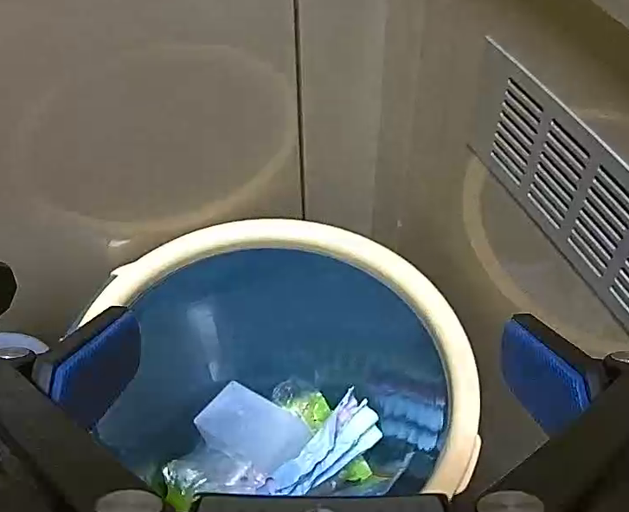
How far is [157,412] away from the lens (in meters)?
0.594

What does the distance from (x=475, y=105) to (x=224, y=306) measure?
283mm

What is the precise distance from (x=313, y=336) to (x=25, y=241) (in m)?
0.273

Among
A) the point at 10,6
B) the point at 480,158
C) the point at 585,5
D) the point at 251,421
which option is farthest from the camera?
the point at 251,421

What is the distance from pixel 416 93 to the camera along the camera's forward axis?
1.443 feet

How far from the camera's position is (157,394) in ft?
1.910

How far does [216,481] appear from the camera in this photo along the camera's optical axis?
588mm

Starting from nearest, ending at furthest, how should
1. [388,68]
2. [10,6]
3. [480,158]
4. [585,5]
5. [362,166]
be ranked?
[585,5], [10,6], [480,158], [388,68], [362,166]

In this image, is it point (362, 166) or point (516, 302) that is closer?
point (516, 302)

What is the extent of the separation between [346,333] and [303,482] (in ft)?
0.479

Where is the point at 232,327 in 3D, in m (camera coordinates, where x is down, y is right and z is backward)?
(0.065, -0.074, -0.583)

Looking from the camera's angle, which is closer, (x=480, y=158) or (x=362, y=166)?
(x=480, y=158)

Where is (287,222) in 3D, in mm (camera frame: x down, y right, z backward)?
(-27, -21, -515)

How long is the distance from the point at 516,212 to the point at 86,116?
0.900ft

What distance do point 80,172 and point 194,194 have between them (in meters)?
0.095

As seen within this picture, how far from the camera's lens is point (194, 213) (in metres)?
0.501

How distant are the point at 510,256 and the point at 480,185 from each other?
49 millimetres

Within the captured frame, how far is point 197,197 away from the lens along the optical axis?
48.9 centimetres

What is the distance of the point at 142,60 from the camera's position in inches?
14.89

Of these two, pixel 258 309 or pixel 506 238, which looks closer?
pixel 506 238

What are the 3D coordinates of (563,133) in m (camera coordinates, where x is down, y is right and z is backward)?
(-0.060, 0.127, -0.310)

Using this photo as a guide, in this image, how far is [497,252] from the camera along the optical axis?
422 millimetres

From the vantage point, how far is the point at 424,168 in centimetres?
47.3
